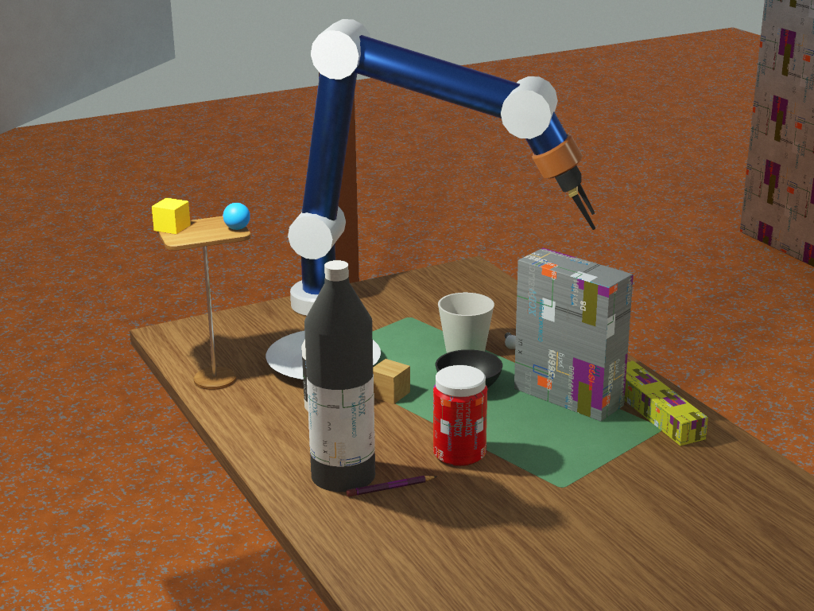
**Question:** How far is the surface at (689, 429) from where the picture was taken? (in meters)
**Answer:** Roughly 1.83m.

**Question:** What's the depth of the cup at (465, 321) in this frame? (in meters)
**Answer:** Depth: 2.04m.

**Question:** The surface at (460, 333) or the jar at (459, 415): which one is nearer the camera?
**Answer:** The jar at (459, 415) is nearer.

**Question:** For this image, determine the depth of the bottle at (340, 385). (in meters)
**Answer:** Roughly 1.66m.

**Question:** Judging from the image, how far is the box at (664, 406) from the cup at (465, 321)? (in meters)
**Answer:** ~0.35m

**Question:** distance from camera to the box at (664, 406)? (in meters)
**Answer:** Depth: 1.86m.

